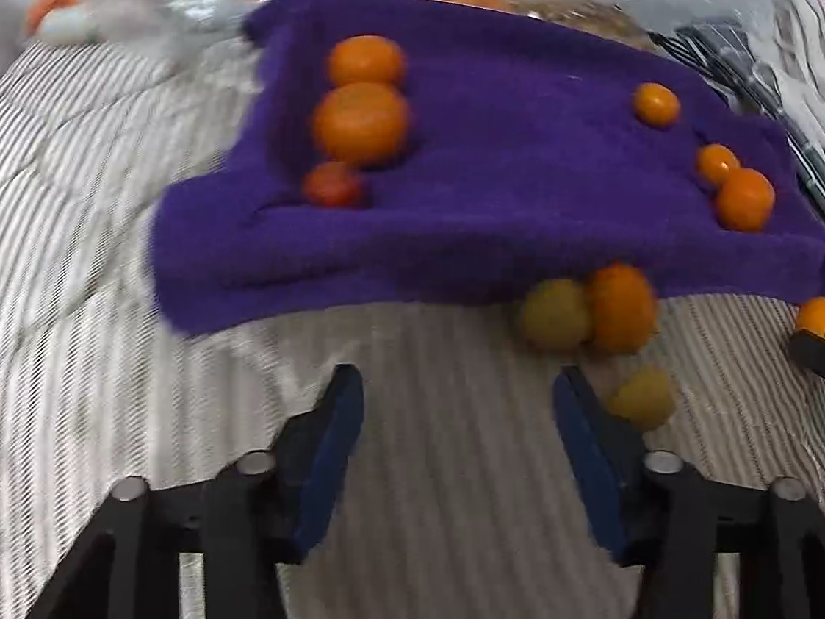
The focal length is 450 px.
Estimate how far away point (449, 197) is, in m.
0.20
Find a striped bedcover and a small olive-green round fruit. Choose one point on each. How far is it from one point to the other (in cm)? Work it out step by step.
Striped bedcover: at (80, 359), depth ≈ 11.4 cm
Small olive-green round fruit: at (553, 315), depth ≈ 15.3 cm
Offset in the image plane ≈ 16.6 cm
Depth offset = 15.3 - 11.4 = 3.9 cm
Straight-line distance = √(offset in the image plane² + depth offset²) = √(16.6² + 3.9²) = 17.1 cm
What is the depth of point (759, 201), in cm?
22.3
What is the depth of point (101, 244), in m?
0.14
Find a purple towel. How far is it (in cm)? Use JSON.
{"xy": [529, 176], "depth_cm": 22.4}
